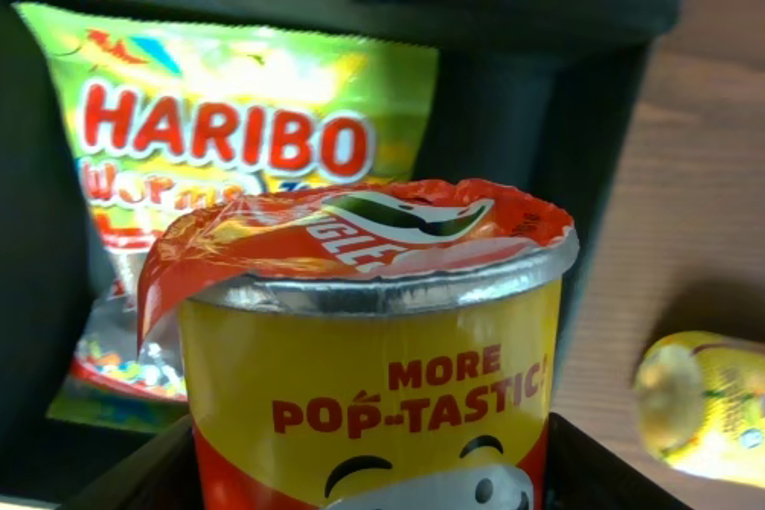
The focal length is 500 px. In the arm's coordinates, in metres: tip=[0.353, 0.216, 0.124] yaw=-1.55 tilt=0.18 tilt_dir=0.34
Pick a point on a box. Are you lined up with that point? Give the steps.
Box: at (543, 58)
Going straight down, the gripper lands at: (382, 272)
Error right in the image ≈ 0.058 m
Error up in the image ≈ 0.087 m
Image right, in the arm's axes = (cos(yaw), sin(yaw)) = (cos(-1.55), sin(-1.55)) = (0.021, -1.000)
Image up, in the arm's axes = (-sin(yaw), cos(yaw)) = (1.000, 0.021)
Move = error right × image right + error up × image up = 0.058 × (0.021, -1.000) + 0.087 × (1.000, 0.021) = (0.088, -0.056) m
Goal = tip + move = (0.353, 0.216) + (0.088, -0.056) = (0.441, 0.160) m
Length of the move = √(0.088² + (-0.056)²) = 0.104 m
Lined up (within 0.02 m)? 0.104 ≥ 0.02, so no
